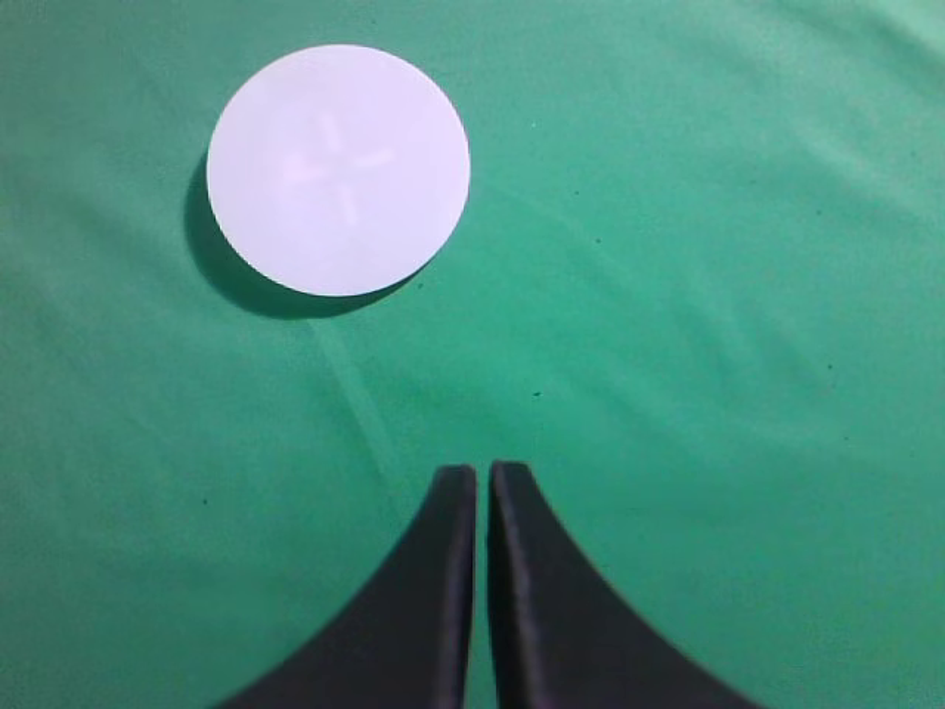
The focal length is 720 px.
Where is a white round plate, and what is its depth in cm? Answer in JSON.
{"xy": [338, 169], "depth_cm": 33.1}
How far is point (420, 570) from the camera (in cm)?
8.4
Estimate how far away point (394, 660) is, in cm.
6.6
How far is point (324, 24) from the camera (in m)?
0.35
